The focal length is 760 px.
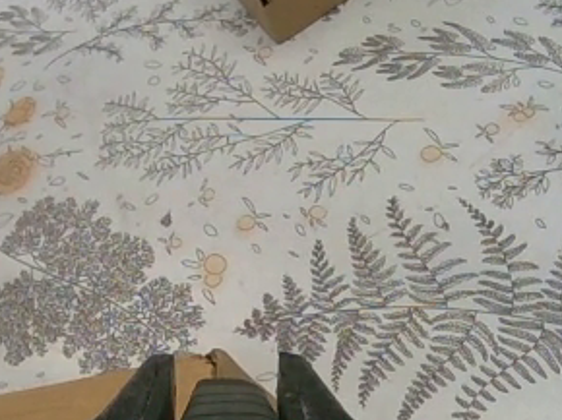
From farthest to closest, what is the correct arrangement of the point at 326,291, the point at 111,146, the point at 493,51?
the point at 111,146, the point at 493,51, the point at 326,291

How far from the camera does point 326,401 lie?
0.11 metres

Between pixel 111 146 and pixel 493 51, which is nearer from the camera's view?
pixel 493 51

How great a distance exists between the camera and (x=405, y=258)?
1.061 feet

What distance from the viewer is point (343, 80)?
37.5 centimetres

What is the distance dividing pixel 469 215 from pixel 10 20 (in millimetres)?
309

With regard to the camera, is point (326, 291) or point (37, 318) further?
point (37, 318)

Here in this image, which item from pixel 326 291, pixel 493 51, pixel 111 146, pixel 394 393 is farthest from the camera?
pixel 111 146

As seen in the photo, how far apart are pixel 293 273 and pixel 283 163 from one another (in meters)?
0.06

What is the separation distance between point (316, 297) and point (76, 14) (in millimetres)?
241

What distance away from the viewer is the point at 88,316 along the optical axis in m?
0.35

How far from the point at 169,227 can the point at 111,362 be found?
70 millimetres

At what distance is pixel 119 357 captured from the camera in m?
0.34

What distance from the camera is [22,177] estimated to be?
0.41 meters

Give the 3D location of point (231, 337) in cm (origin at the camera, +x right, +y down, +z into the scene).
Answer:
(-2.2, 5.6, 32.9)

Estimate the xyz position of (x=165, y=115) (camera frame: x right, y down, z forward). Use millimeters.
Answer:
(-60, -49, 397)

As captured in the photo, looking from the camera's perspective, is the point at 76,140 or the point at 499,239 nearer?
the point at 499,239

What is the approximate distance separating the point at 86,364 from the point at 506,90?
0.23 m

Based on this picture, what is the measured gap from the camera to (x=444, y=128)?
347mm

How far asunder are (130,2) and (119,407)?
37.1cm

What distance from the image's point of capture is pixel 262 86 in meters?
0.39

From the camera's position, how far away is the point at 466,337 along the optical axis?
0.30m

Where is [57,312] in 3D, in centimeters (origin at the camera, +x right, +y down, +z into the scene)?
(-10.9, 5.0, 36.1)
